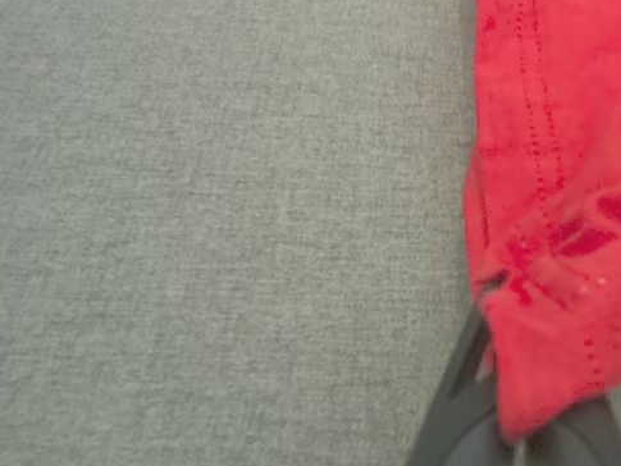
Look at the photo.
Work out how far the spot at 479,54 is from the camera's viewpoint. The spot at 479,54 sits about 16.5 cm away.
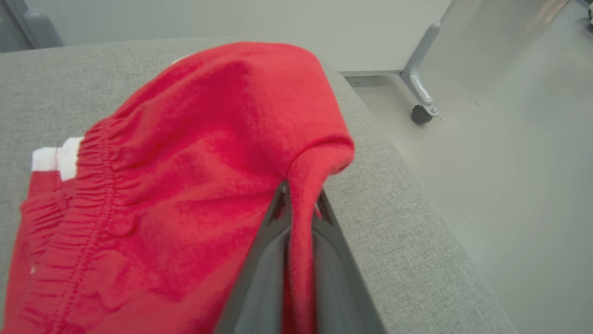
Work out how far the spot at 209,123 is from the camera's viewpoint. The spot at 209,123 sits about 14.7 cm away.
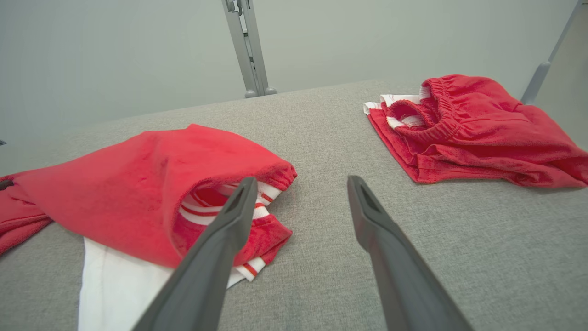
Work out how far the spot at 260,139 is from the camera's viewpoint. The spot at 260,139 sits about 29.5 cm away.
